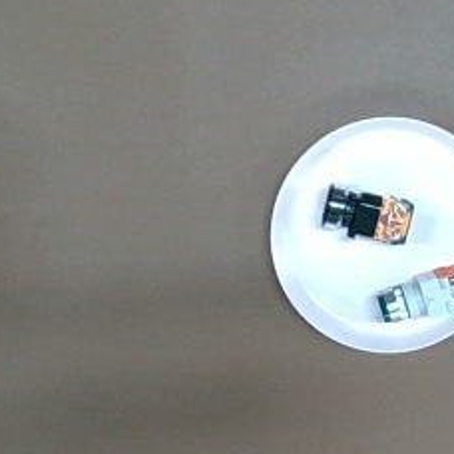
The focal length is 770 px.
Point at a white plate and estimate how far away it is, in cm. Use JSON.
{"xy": [333, 275], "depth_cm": 61.7}
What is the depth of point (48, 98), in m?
0.61
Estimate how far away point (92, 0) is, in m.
0.59
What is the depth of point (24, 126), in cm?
60.9
